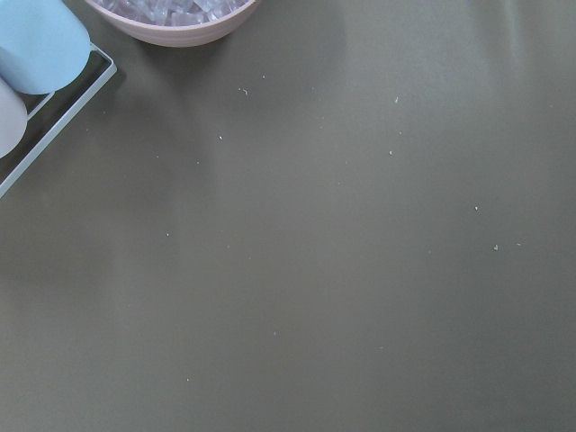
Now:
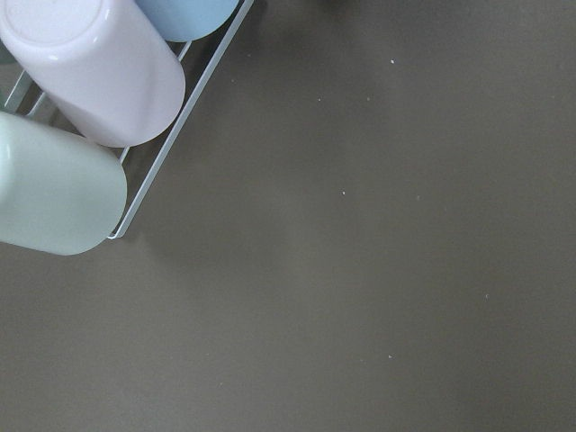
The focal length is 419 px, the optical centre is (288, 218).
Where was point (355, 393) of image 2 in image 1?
[151, 410]
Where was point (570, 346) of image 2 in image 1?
[337, 382]
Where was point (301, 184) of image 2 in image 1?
[132, 222]
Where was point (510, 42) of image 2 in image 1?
[312, 138]
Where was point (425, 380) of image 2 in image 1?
[215, 402]
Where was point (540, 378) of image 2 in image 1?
[311, 407]
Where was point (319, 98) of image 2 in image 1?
[157, 155]
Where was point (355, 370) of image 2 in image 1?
[154, 389]
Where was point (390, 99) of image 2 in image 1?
[215, 165]
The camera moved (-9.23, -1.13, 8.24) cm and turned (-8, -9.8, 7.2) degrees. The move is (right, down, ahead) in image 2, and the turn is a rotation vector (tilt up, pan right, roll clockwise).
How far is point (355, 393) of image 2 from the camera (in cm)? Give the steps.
Match in image 1: (151, 410)
Lens distortion: small
Without the rotation = (151, 410) rotated by (8, 9.8, -7.2) degrees = (251, 348)
Shift in x = 251 - 355 = -104 px
Pixels from centre = 251 - 288 = -37 px
Depth = (focal length · move right - pixels from centre · move ahead) / shift = (419 · (-9.23) - (-37) · 8.24) / (-104) = (-3867.37 - (-304.88)) / (-104) = -3562.49 / (-104) = 34.3 cm
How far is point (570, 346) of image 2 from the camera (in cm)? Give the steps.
Match in image 1: (337, 382)
Lens distortion: small
Without the rotation = (337, 382) rotated by (8, 9.8, -7.2) degrees = (425, 311)
Shift in x = 425 - 570 = -145 px
Pixels from centre = 425 - 288 = 137 px
Depth = (focal length · move right - pixels from centre · move ahead) / shift = (419 · (-9.23) - 137 · 8.24) / (-145) = (-3867.37 - 1128.88) / (-145) = -4996.25 / (-145) = 34.5 cm
